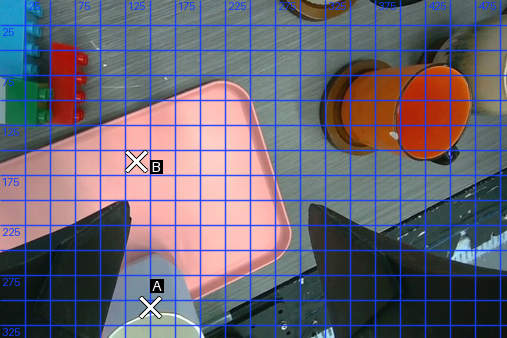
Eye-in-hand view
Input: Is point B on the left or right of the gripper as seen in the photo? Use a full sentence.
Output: With respect to the fingers, point B is located on the left.
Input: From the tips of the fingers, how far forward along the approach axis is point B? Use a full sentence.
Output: Only counting the approach direction, point B is forward of the fingertip plane by 4.8 inches.
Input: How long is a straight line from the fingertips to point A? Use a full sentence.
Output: Measured at the fingertips, my distance to point A is 5.1 inches.
